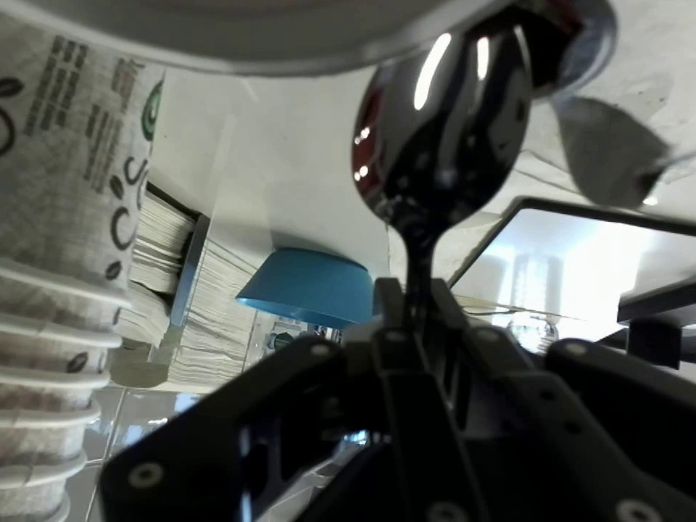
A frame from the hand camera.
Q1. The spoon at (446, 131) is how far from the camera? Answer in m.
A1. 0.137 m

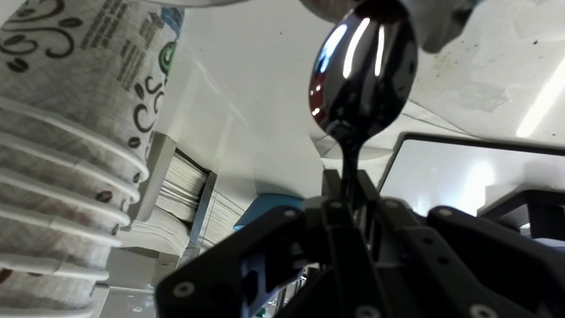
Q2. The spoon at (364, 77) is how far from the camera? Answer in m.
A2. 0.137 m

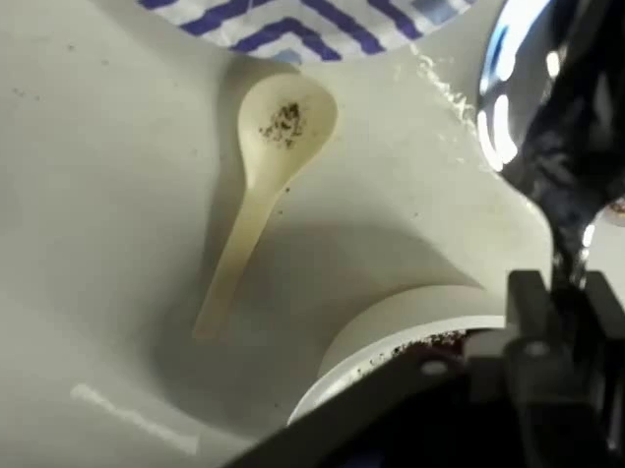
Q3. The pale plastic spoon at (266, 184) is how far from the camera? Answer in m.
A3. 0.302 m

